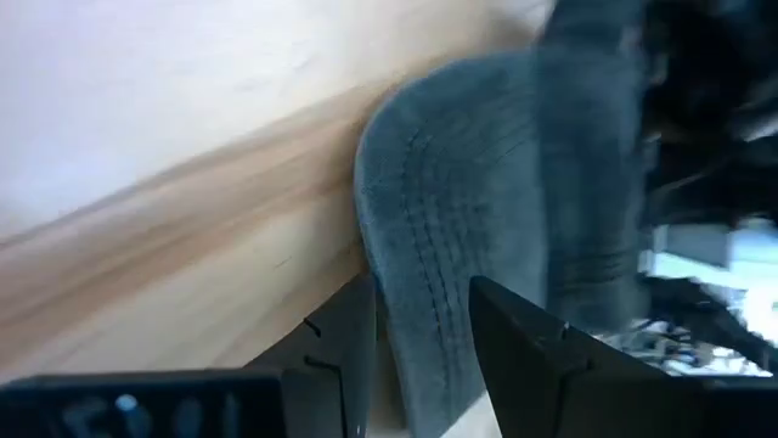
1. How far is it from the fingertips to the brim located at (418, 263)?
It's 3.1 cm.
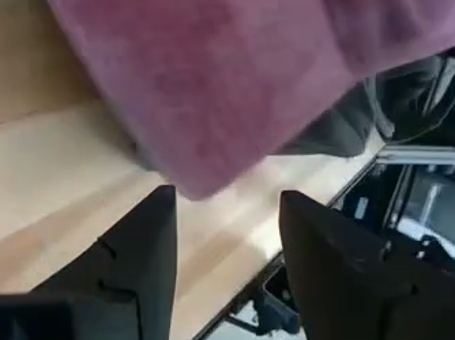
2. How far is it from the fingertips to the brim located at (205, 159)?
It's 7.5 cm.
